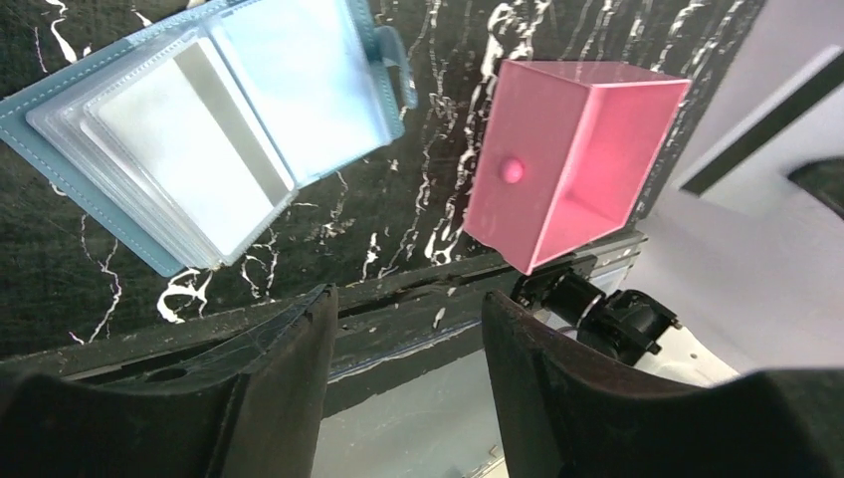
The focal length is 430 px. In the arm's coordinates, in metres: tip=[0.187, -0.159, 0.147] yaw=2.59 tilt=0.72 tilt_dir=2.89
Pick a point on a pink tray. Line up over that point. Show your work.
Pink tray: at (581, 117)
Where the gripper would land: (267, 169)
Gap right in the picture ≈ 0.189 m
Gap up in the picture ≈ -0.004 m
Picture right, in the arm's axes = (cos(yaw), sin(yaw)) = (cos(2.59), sin(2.59)) = (-0.852, 0.524)
Picture up, in the arm's axes = (-sin(yaw), cos(yaw)) = (-0.524, -0.852)
Move = gap right × picture right + gap up × picture up = 0.189 × (-0.852, 0.524) + (-0.004) × (-0.524, -0.852) = (-0.159, 0.102) m
New position = tip + move = (0.187, -0.159) + (-0.159, 0.102) = (0.028, -0.057) m
Distance to move = √((-0.159)² + 0.102²) = 0.189 m
Lined up to begin with (within 0.02 m)? 0.189 ≥ 0.02, so no
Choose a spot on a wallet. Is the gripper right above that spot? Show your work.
Wallet: at (221, 109)
Where the gripper would land: (267, 169)
Gap right in the picture ≈ -0.013 m
Gap up in the picture ≈ 0.035 m
Picture right, in the arm's axes = (cos(yaw), sin(yaw)) = (cos(2.59), sin(2.59)) = (-0.852, 0.524)
Picture up, in the arm's axes = (-sin(yaw), cos(yaw)) = (-0.524, -0.852)
Move = gap right × picture right + gap up × picture up = -0.013 × (-0.852, 0.524) + 0.035 × (-0.524, -0.852) = (-0.007, -0.037) m
New position = tip + move = (0.187, -0.159) + (-0.007, -0.037) = (0.180, -0.196) m
Distance to move = √((-0.007)² + (-0.037)²) = 0.038 m
Lined up (within 0.02 m)? 0.038 ≥ 0.02, so no
